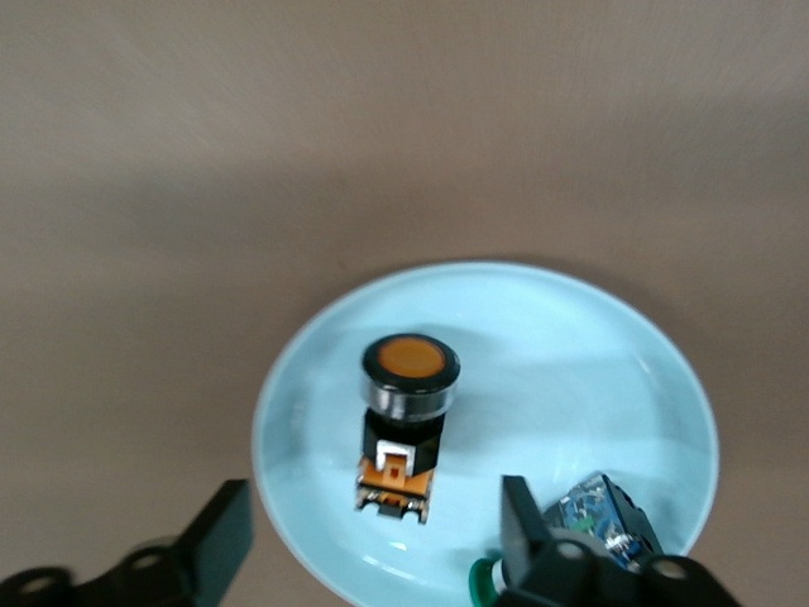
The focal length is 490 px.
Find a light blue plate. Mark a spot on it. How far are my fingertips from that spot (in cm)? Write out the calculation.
Where the fingertips would meet: at (377, 494), depth ≈ 16.4 cm
Light blue plate: at (574, 388), depth ≈ 20.0 cm
Forward = object depth − fingertip depth = 20.0 − 16.4 = 3.6 cm
Right of the fingertips ≈ 7.8 cm
Down from the fingertips ≈ -3.0 cm
Distance = √(forward² + right² + down²) = √(3.6² + 7.8² + (-3.0)²) = 9.1 cm
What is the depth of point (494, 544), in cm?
23.0
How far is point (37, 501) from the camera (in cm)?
25.9
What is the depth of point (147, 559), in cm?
10.7
